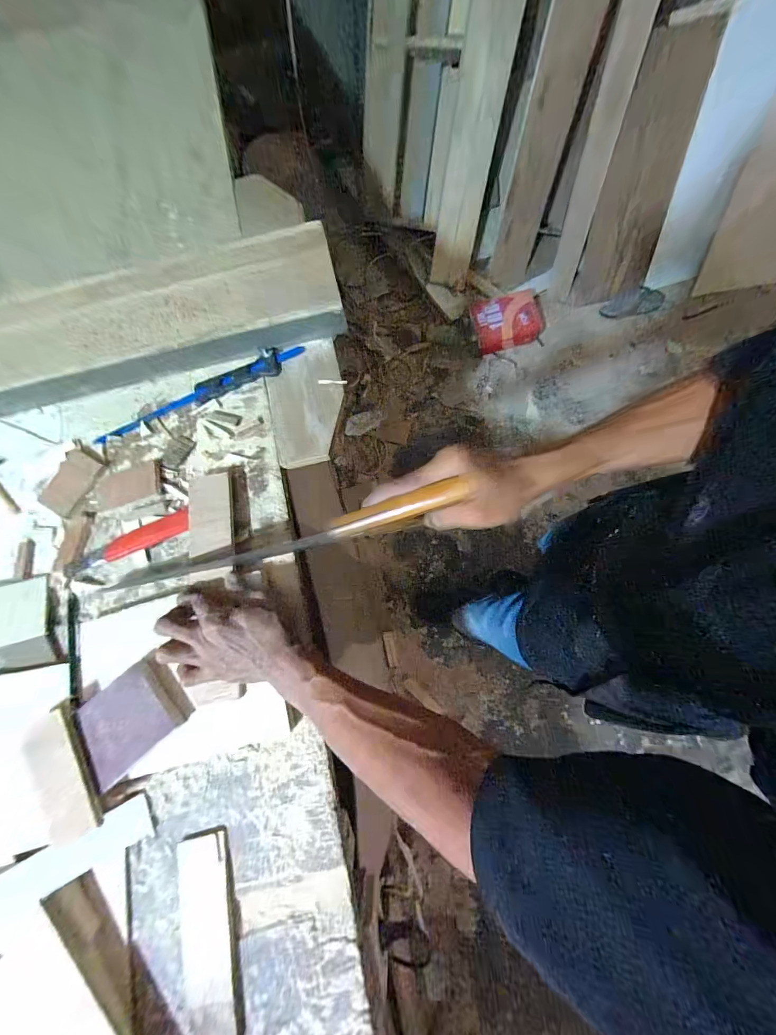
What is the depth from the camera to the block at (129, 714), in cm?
36.2
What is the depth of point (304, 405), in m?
0.464
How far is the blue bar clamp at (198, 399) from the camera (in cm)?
47.5
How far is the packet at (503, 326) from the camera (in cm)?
133.2
